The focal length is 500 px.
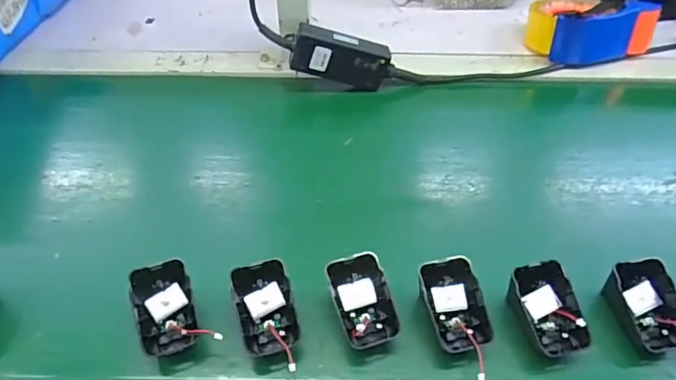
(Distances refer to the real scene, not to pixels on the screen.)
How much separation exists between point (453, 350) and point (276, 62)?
1.455 feet

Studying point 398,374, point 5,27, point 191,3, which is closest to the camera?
point 398,374

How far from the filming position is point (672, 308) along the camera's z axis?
39.2 cm

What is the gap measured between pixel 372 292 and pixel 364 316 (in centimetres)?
2.1

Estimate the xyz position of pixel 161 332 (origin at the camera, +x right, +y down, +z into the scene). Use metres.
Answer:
(-0.135, 0.109, 0.382)

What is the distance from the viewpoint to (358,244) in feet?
2.682

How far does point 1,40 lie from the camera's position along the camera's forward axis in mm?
671

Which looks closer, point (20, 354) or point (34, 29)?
point (20, 354)

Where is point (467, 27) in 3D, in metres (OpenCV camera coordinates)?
(0.190, -0.239, 0.738)

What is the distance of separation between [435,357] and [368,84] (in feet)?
1.145

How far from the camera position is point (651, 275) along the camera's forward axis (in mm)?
401

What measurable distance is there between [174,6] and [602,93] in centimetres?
66.7

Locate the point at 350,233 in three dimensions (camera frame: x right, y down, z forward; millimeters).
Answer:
(20, 71, 815)

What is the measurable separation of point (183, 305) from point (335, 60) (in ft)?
1.109

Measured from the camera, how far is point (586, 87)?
72.3cm

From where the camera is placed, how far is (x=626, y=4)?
26.30 inches

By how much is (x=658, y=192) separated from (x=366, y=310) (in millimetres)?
338

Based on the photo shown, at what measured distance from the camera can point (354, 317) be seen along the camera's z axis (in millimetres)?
395

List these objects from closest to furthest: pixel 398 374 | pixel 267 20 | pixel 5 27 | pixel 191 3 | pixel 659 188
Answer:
1. pixel 398 374
2. pixel 659 188
3. pixel 267 20
4. pixel 5 27
5. pixel 191 3

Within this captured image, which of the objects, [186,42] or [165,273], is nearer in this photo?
[165,273]

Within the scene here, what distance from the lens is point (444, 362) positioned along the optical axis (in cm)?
38.7

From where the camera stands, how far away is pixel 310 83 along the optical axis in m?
0.670

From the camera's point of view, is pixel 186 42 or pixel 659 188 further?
pixel 186 42
